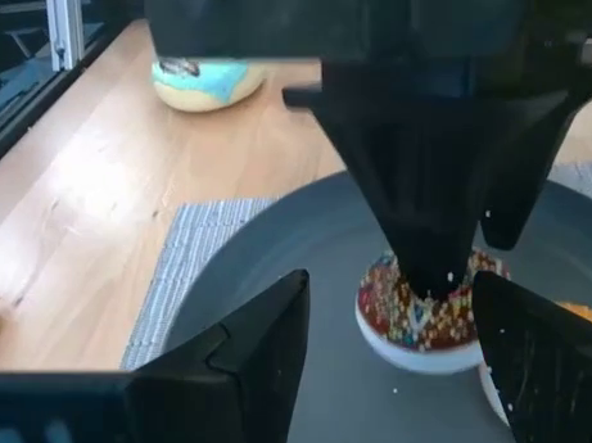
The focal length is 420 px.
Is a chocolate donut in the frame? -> Yes.
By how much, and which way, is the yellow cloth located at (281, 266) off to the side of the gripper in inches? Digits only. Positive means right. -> No yellow cloth visible.
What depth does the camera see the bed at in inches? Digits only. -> Bed not visible.
